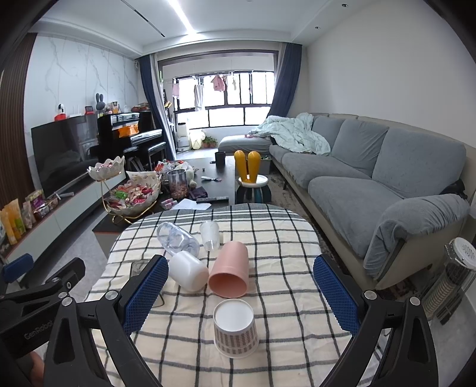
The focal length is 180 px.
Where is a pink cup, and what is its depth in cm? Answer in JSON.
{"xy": [233, 250], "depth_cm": 35.9}
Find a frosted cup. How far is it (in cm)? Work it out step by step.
Location: (208, 229)
Edge pixels: (209, 221), (211, 251)
Size in the image = √((211 - 209)² + (251 - 221)²) = 30 px
True size ≈ 7.8 cm
Depth = focal length × true size / size in the image = 180 × 7.8 / 30 = 46.8 cm
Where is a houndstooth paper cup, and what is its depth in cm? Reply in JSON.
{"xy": [237, 339], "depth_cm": 18.7}
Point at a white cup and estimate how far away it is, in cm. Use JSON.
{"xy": [187, 270], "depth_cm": 31.3}
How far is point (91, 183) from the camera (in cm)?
147.4
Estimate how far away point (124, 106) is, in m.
2.414
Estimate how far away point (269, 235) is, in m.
0.492
